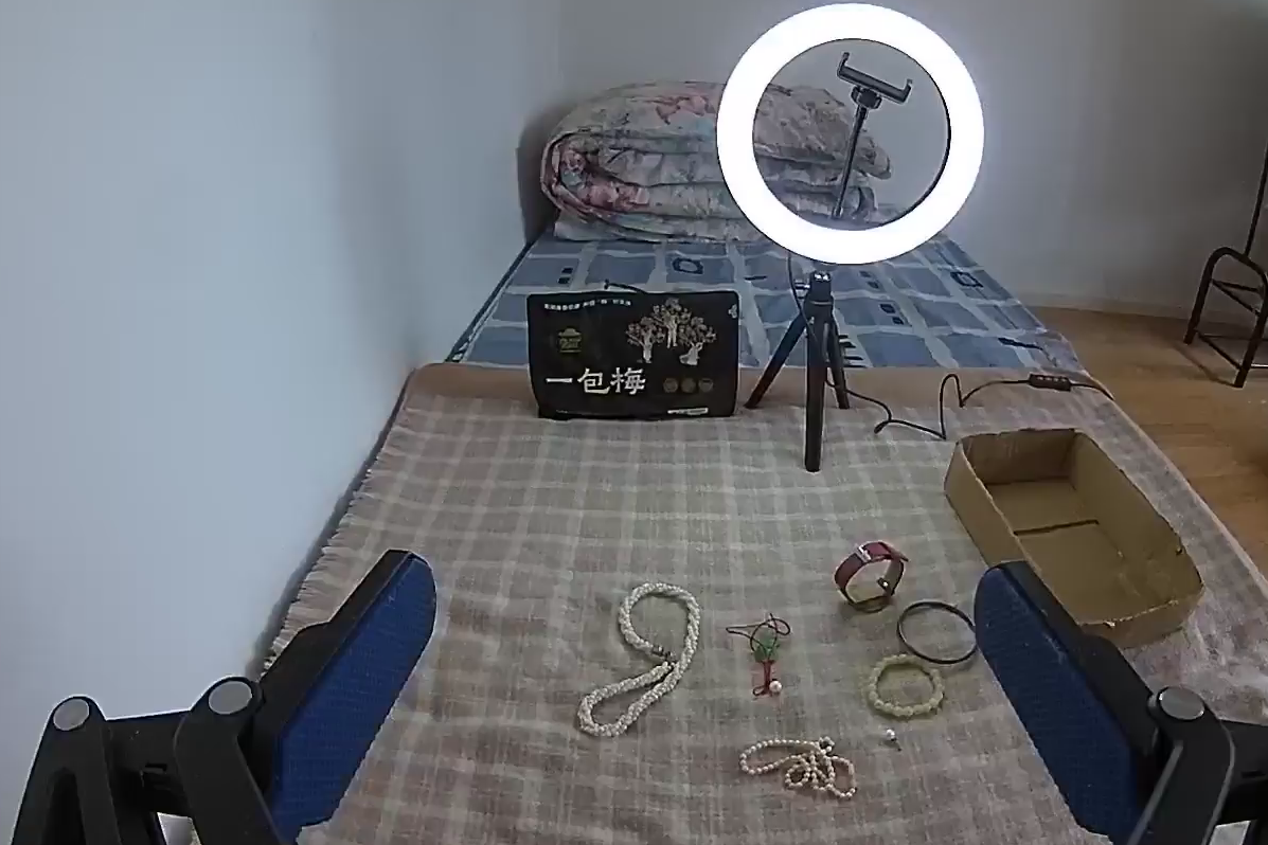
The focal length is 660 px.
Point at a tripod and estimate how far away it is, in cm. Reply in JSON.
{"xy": [816, 316], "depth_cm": 68.7}
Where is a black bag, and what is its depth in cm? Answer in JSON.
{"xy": [610, 354], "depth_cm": 73.0}
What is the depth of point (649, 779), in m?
0.373
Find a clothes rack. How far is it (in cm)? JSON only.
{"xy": [1257, 297], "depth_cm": 158.0}
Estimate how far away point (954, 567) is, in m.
0.551
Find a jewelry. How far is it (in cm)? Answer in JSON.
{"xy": [670, 669], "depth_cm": 45.4}
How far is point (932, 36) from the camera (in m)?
0.515
